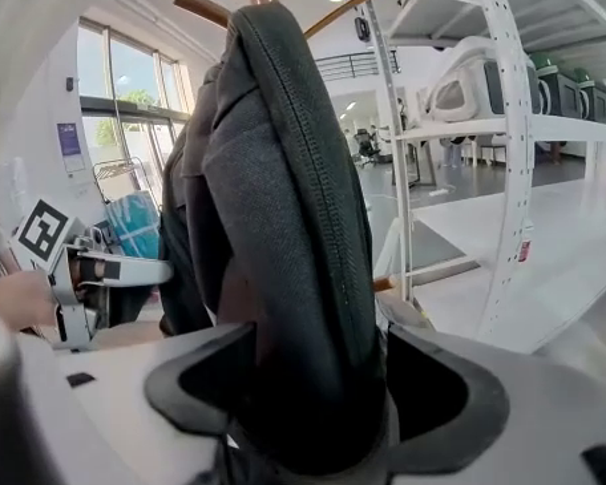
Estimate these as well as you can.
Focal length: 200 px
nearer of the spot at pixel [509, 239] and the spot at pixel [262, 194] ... The spot at pixel [262, 194].
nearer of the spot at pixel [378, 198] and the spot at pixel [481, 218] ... The spot at pixel [481, 218].
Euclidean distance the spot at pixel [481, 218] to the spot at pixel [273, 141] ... 0.93 m.
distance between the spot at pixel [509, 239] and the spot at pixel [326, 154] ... 0.47 m.
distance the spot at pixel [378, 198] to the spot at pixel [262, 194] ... 2.67 m.
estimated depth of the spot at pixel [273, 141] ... 0.07 m.
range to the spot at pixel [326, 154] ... 0.07 m.
